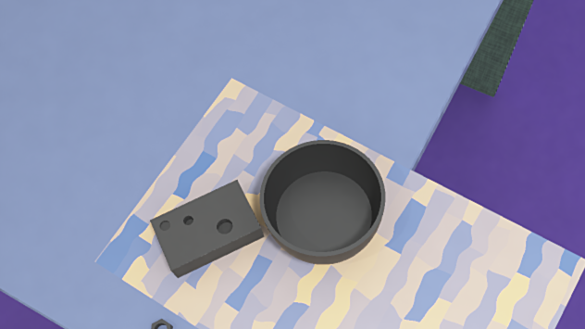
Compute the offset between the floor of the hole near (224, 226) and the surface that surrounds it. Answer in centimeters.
1.1
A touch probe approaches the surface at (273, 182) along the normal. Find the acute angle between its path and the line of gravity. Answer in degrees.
85
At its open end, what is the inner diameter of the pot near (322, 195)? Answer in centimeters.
11.4
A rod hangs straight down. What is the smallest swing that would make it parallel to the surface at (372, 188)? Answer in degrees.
9
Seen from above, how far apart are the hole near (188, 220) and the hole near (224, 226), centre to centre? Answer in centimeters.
3.9
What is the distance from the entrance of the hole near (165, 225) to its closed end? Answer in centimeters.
0.4
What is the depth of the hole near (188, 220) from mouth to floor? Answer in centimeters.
1.1
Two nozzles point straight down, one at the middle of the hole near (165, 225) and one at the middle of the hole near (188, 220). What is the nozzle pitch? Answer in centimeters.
2.4
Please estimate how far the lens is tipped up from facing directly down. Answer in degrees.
26
